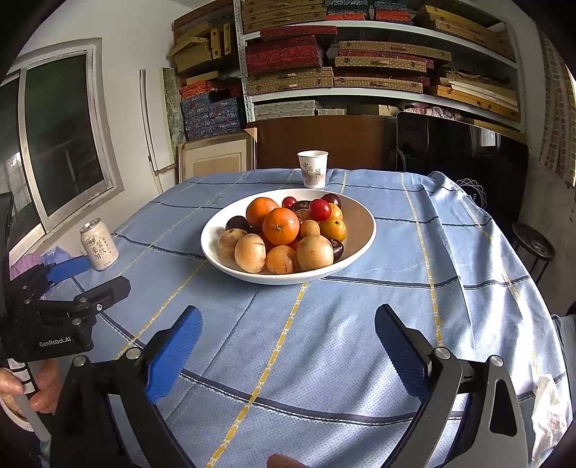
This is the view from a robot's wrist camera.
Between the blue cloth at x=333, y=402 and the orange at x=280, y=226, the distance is 19.4 cm.
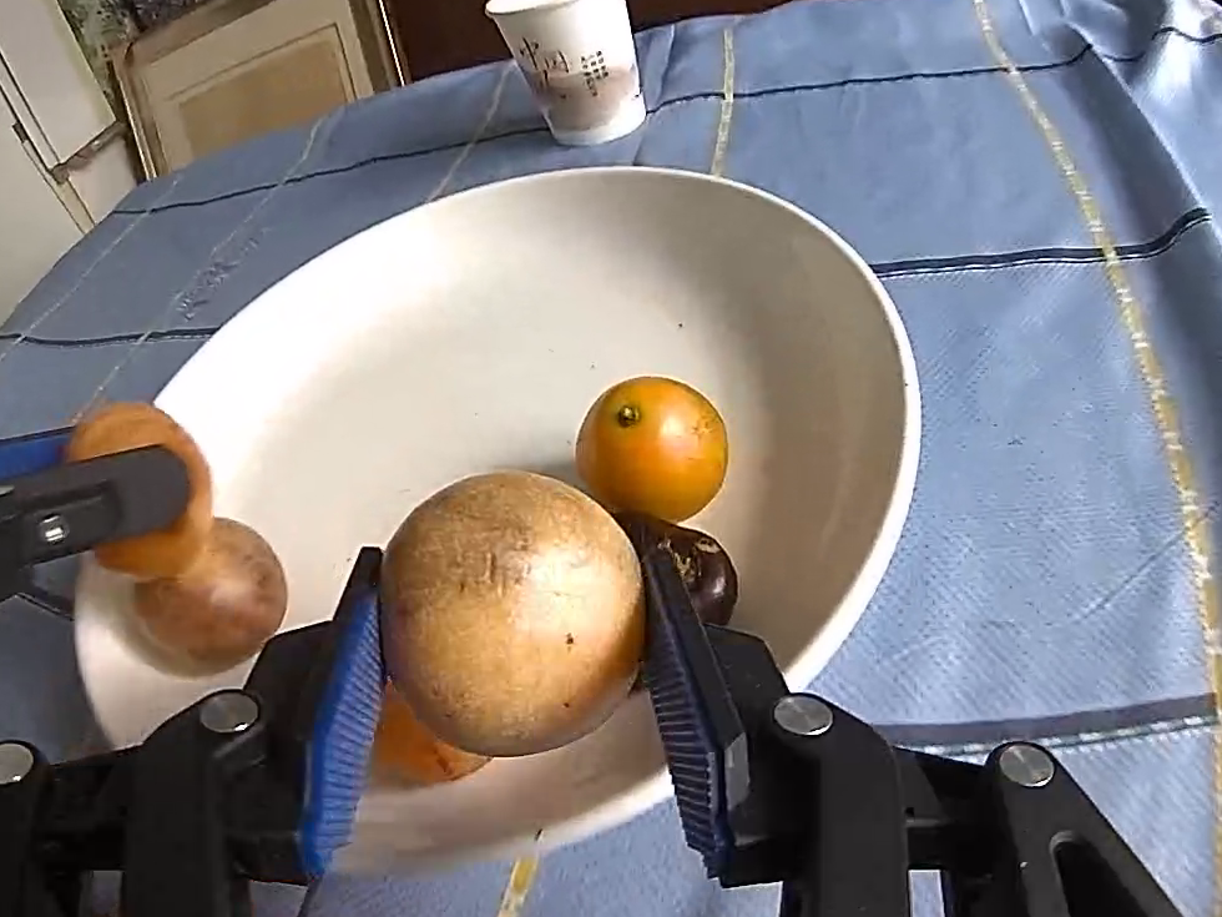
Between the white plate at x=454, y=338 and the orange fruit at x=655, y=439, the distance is 13.4 cm.
